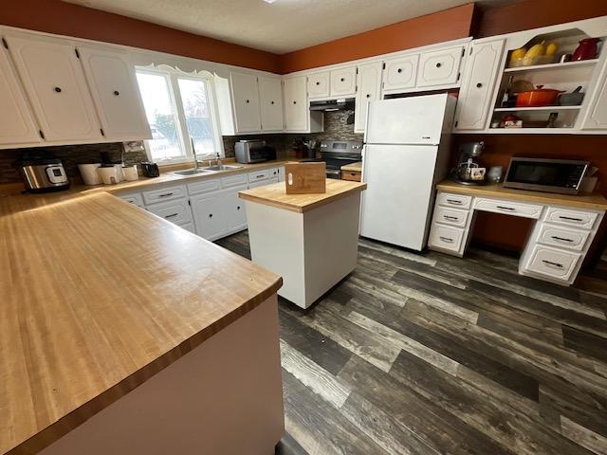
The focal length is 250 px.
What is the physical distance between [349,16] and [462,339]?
10.3 ft

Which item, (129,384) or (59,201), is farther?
(59,201)

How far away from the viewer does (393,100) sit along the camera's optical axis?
2.51m

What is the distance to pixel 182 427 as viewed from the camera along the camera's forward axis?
69cm

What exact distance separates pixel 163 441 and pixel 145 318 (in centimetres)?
33

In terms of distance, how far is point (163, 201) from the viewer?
2643 mm

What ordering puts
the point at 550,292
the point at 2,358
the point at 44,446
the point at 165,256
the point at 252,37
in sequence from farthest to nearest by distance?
1. the point at 252,37
2. the point at 550,292
3. the point at 165,256
4. the point at 2,358
5. the point at 44,446

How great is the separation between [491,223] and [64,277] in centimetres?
361

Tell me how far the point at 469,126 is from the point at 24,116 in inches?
156

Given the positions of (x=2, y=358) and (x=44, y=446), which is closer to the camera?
(x=44, y=446)

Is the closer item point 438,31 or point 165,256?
point 165,256

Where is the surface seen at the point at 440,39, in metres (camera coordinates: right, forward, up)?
(1.39, 2.52, 1.91)

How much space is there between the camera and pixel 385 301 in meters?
2.09

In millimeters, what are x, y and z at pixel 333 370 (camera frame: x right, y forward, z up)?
(185, 1533, -883)

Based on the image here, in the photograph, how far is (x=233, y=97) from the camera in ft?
11.1

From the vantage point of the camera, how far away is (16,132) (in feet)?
6.55

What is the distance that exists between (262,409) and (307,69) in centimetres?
401

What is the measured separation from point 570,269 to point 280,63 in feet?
14.4

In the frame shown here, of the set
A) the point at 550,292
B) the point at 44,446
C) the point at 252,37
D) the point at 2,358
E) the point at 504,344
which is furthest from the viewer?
the point at 252,37

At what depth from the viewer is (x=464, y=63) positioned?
2.41m

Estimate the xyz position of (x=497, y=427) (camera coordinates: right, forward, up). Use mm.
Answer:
(962, 1229, -991)

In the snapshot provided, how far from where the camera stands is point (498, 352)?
1.63 m

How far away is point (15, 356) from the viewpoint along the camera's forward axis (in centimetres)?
53
